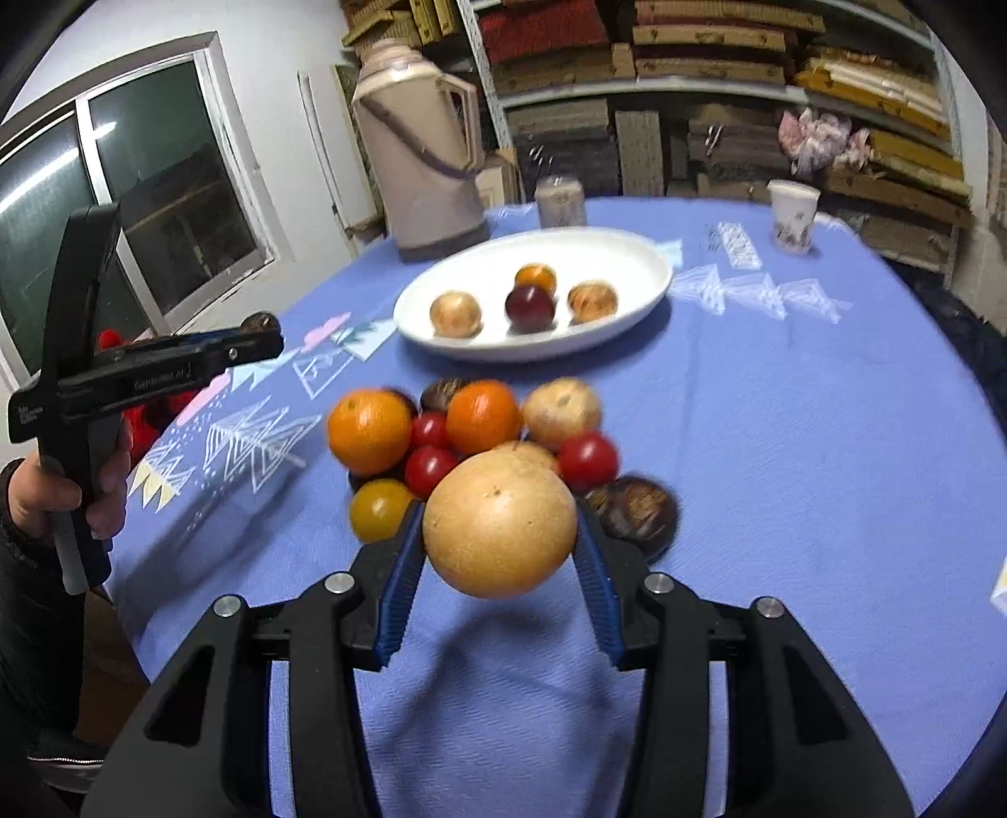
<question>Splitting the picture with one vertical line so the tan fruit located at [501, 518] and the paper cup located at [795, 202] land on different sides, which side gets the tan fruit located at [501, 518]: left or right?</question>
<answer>Left.</answer>
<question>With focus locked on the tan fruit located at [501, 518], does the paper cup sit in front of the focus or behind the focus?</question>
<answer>Behind the focus.</answer>
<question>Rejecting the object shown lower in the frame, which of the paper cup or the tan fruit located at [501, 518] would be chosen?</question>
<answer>The paper cup.</answer>
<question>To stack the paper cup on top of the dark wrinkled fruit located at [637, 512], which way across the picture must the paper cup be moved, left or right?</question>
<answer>Left.</answer>
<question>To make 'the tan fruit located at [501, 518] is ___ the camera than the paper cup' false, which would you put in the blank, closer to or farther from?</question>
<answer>Farther from.</answer>
